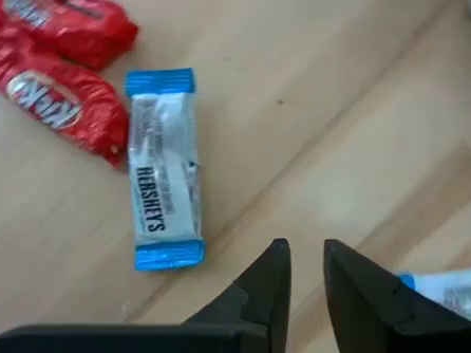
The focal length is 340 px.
the red candy at pixel (60,93) horizontal side vs hand = Left
forward reach from the gripper tips to the red candy at pixel (60,93) = 0.062m
Up/down to aim the fingers at the red candy at pixel (60,93) (camera frame) = Up
